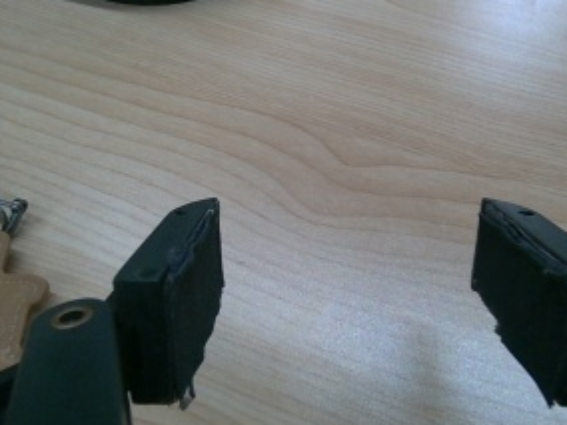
If I'm looking through this camera, how far away is pixel (512, 232)?
A. 4.1 centimeters
B. 8.1 centimeters

B

What is the depth value of pixel (196, 12)?
A. 23.2 centimeters
B. 48.3 centimeters

A

Pixel (352, 350) and pixel (514, 182): which is further from the camera?
A. pixel (514, 182)
B. pixel (352, 350)

A

Distance of pixel (288, 36) from the lens?
A. 44.6 centimeters
B. 21.5 centimeters

B

I want to know how far pixel (38, 86) is from the camera.
A. 21.6 centimeters
B. 34.5 centimeters
C. 88.0 centimeters
D. 55.1 centimeters

A

Compute the norm of the vector from pixel (512, 232) to pixel (514, 182).
A. 19.7 centimeters
B. 9.1 centimeters
C. 4.3 centimeters

B

What's the camera's distance to pixel (120, 120)?
A. 19.8 centimeters
B. 32.8 centimeters

A

